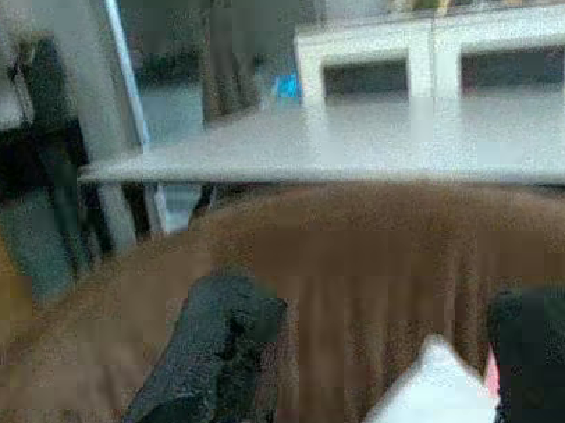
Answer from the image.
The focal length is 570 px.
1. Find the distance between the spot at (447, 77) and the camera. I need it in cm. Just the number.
129.2
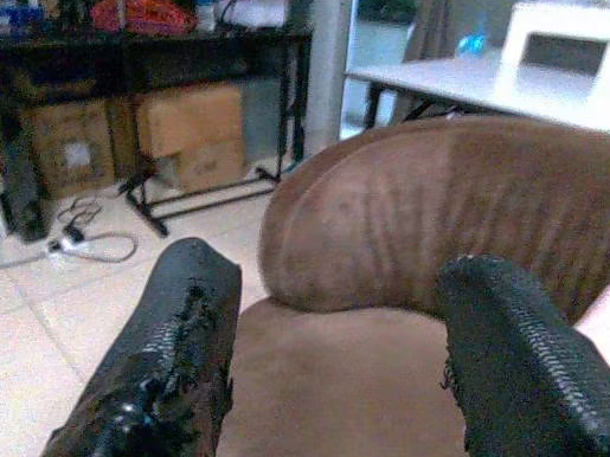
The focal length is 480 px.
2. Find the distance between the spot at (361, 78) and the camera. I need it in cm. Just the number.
118.8
